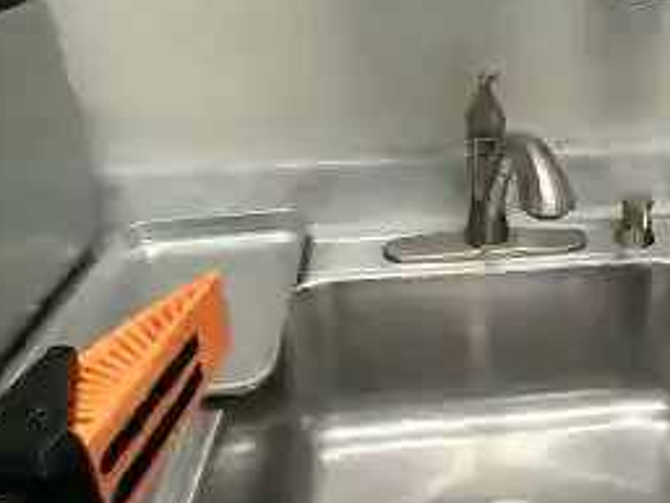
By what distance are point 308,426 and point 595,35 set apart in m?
0.601

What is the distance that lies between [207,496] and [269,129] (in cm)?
44.3

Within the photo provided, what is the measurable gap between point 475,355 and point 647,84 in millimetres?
425

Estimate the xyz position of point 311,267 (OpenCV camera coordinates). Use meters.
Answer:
(-0.025, 0.016, 0.809)

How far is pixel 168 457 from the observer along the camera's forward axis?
58.8cm

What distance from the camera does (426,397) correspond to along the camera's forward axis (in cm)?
82.1

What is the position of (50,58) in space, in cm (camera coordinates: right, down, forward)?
(-30.4, -21.4, 72.9)

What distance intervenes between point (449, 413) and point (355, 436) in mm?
118

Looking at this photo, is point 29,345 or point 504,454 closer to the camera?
point 29,345

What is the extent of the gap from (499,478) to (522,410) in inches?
3.36

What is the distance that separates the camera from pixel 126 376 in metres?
0.151

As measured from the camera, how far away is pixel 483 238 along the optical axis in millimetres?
757

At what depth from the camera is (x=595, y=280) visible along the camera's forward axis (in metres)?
0.742

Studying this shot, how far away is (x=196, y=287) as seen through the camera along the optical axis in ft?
0.596

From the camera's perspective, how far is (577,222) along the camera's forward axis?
81.0cm

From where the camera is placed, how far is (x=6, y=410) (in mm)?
138

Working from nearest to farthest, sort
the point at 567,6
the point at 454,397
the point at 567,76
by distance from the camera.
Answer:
the point at 567,6 → the point at 567,76 → the point at 454,397

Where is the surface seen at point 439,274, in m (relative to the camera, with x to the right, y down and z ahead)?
(0.126, 0.028, 0.758)

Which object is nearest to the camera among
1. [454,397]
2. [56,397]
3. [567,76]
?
[56,397]

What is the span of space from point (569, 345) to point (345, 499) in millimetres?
316

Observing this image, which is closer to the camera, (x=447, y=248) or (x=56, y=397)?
(x=56, y=397)

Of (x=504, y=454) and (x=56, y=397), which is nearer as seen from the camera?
(x=56, y=397)

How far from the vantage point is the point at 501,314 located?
30.32 inches
